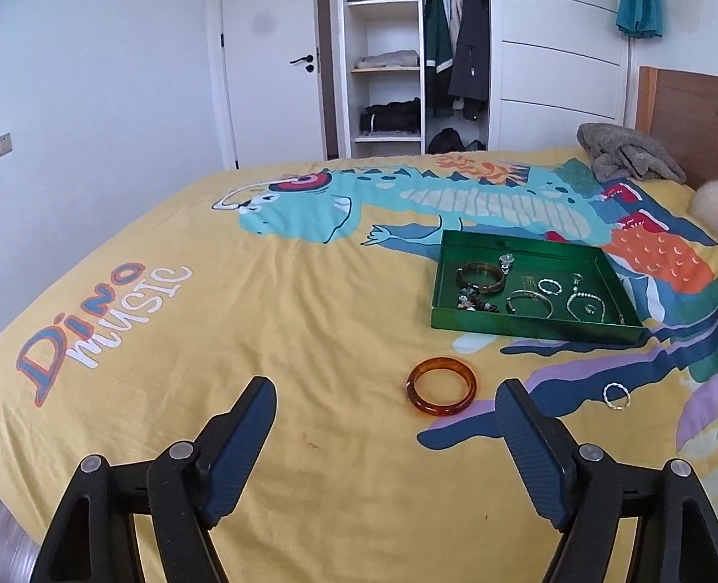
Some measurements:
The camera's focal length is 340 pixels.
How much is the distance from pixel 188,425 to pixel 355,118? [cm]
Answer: About 169 cm, straight-line.
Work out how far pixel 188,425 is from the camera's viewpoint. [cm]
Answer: About 32 cm from the camera.
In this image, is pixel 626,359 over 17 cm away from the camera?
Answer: yes
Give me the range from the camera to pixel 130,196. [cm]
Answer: Depth: 159 cm.
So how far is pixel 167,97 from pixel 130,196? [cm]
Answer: approx 69 cm
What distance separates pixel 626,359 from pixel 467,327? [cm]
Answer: Roughly 22 cm.
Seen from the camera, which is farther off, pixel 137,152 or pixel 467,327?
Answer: That's pixel 137,152.
